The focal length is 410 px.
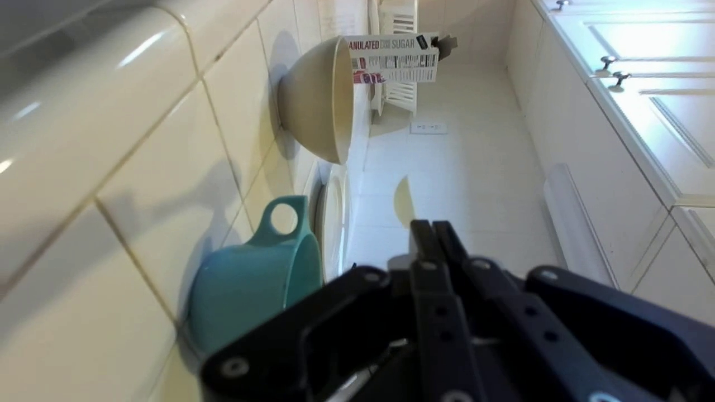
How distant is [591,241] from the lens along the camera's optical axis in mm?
782

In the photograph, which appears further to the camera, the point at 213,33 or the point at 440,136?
the point at 440,136

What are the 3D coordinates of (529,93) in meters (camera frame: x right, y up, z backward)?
(0.526, 0.333, -1.264)

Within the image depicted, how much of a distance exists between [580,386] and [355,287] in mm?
58

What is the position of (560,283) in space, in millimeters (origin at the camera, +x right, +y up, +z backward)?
(57, -23, -115)

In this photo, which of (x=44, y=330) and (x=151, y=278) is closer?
(x=44, y=330)

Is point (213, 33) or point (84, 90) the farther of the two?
point (213, 33)

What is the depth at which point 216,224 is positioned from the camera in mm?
270

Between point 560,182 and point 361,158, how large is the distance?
484 mm

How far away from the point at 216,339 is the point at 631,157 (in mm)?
697

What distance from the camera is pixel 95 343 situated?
0.167m

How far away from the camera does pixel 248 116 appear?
1.038 ft

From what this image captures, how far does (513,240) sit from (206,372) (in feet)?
3.150

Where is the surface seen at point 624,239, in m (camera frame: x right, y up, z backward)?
(0.442, -0.063, -0.685)

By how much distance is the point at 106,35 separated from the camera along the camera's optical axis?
0.189 m

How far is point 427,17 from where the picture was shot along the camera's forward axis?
153.7cm

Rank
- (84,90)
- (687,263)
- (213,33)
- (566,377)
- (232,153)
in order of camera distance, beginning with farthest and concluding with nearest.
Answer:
1. (687,263)
2. (232,153)
3. (213,33)
4. (84,90)
5. (566,377)

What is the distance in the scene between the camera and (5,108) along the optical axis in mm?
138

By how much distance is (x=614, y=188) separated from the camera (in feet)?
2.359

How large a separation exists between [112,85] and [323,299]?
0.447 ft

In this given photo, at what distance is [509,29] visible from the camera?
1539 millimetres

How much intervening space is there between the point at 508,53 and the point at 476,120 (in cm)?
43.0

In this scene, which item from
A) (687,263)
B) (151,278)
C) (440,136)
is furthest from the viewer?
(440,136)
